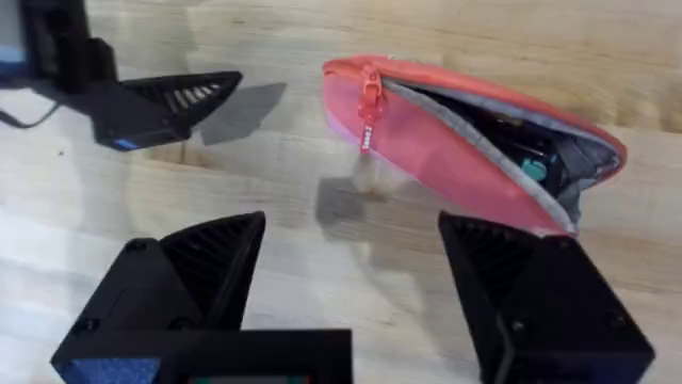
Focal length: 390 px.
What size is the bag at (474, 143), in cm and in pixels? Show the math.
Real span ~ 21.9 cm
Endpoints: (324, 79), (582, 189)
Span in pixels = sqrt((582 - 324)**2 + (189 - 79)**2) = 280 px
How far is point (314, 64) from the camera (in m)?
0.369
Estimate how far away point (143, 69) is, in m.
0.400
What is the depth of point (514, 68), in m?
0.339
